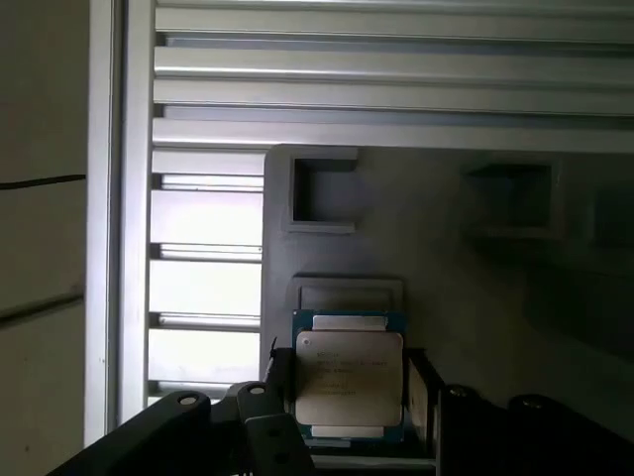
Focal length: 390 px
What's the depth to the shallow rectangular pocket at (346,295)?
8.0 inches
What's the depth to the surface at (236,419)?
4.1 inches
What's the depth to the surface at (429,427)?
4.6 inches
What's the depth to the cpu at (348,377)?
6.0 inches
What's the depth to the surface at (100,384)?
8.8 inches
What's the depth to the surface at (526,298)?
8.4 inches
